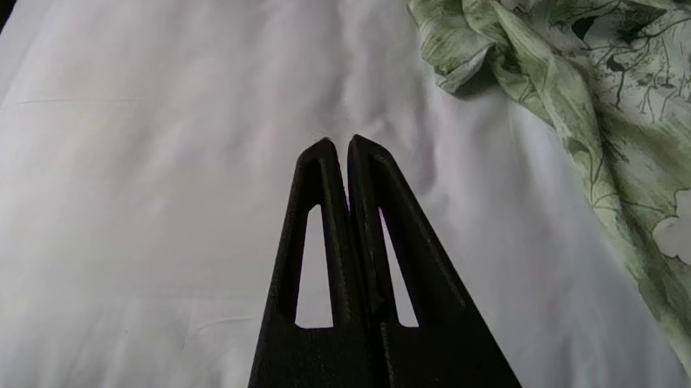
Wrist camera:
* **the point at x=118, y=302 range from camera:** 29.3 centimeters.
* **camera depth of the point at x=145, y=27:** 42.9 centimeters.
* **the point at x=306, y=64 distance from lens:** 42.7 centimeters.
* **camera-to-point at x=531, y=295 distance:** 33.3 centimeters.
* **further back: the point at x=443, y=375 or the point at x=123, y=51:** The point at x=123, y=51.
